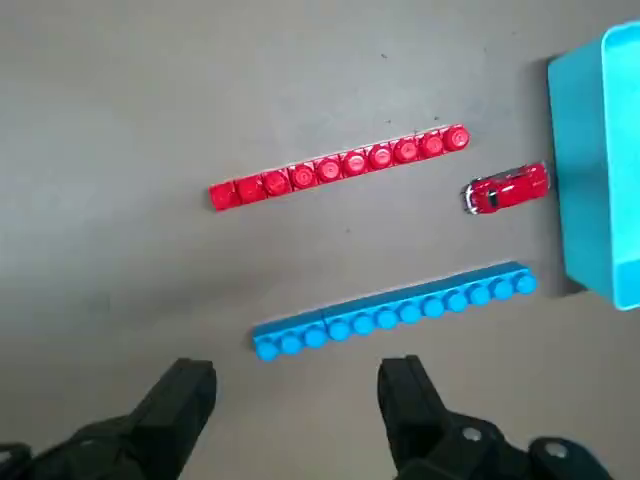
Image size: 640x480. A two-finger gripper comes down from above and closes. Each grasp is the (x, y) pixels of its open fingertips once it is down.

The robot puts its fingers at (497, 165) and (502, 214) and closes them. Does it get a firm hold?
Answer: Yes

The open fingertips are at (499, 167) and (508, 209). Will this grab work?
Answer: Yes

